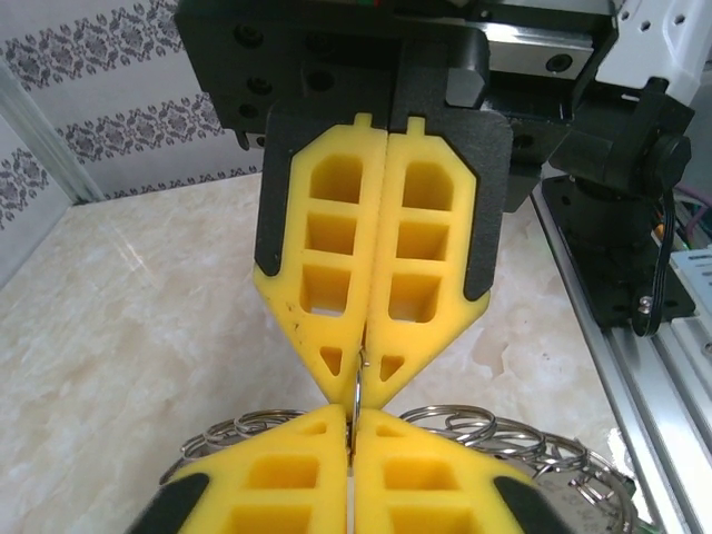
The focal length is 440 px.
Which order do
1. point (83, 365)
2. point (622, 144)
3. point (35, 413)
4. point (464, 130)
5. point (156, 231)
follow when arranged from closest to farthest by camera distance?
point (464, 130) → point (622, 144) → point (35, 413) → point (83, 365) → point (156, 231)

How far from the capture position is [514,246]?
43.1cm

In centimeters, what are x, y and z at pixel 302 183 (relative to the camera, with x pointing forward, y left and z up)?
(9.3, 1.0, 1.9)

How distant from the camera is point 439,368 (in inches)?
13.98

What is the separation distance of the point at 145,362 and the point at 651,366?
44.4cm

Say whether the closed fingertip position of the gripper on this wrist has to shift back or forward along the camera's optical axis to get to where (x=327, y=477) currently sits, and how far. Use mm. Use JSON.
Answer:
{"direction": "back", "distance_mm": 30}

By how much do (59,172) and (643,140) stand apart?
0.848m

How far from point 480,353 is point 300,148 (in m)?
0.302

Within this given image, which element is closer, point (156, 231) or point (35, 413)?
point (35, 413)

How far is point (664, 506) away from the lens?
0.255 metres

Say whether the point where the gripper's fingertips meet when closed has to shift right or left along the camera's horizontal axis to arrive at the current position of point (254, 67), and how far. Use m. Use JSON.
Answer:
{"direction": "left", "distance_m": 0.024}

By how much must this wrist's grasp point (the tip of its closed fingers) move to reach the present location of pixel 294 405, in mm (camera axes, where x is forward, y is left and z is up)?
(270, 46, -78)

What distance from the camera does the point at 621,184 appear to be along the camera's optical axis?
311mm

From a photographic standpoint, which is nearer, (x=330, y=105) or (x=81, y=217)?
(x=330, y=105)

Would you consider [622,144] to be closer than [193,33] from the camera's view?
No

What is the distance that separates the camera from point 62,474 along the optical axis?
368 mm

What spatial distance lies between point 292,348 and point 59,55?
0.590 m

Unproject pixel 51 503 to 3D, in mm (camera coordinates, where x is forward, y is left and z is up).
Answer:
(352, 241, -189)

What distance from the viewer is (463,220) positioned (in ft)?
0.302

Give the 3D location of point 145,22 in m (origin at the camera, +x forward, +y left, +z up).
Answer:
(0.599, 0.281, 0.343)

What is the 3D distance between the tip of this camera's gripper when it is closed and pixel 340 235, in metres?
0.042

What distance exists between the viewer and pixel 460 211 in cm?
9.2

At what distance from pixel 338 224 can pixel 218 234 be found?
1.664 ft

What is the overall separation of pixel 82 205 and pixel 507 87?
0.858 meters

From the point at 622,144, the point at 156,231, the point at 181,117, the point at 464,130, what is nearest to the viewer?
the point at 464,130

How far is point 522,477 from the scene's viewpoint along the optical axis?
64 millimetres

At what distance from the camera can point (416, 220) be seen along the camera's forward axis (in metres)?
0.092
